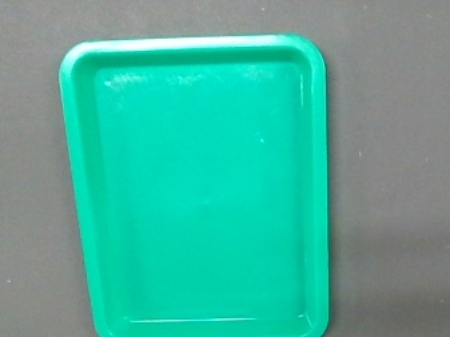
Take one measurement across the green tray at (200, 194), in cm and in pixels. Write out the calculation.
True span ≈ 26.5 cm
Edge pixels: (75, 198), (329, 189)
Span in the image = √((329 - 75)² + (198 - 189)²) = 254 px
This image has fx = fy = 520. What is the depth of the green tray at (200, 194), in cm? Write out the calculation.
Depth = focal length · true span / span in the image = 520 · 26.5 / 254 = 54.3 cm
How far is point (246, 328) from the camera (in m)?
0.598
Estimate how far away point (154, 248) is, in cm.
58.4
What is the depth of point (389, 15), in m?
0.520
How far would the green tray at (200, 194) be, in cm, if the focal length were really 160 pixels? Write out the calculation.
Depth = focal length · true span / span in the image = 160 · 26.5 / 254 = 16.7 cm
